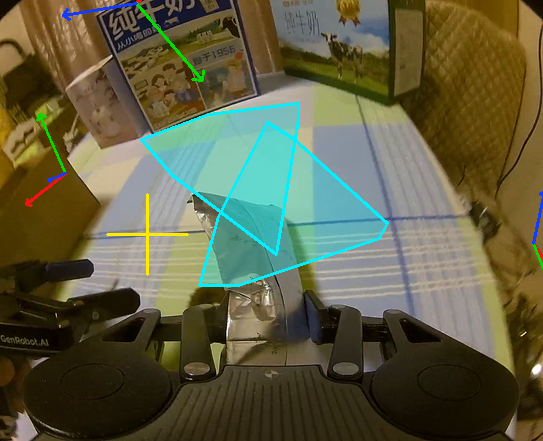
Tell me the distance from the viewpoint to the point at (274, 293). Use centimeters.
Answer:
approximately 11.4cm
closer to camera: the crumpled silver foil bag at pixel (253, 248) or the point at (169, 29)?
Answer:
the crumpled silver foil bag at pixel (253, 248)
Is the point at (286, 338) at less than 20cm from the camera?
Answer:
yes
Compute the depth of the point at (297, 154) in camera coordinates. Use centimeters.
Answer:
approximately 30.2cm
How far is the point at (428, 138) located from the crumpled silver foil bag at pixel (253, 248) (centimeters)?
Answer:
approximately 60.1cm
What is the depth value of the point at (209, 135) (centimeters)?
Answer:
approximately 37.4cm
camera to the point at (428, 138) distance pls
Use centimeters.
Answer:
approximately 50.9cm
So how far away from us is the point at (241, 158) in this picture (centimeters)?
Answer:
approximately 31.9cm
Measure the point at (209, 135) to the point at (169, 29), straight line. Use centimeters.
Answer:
approximately 20.5cm
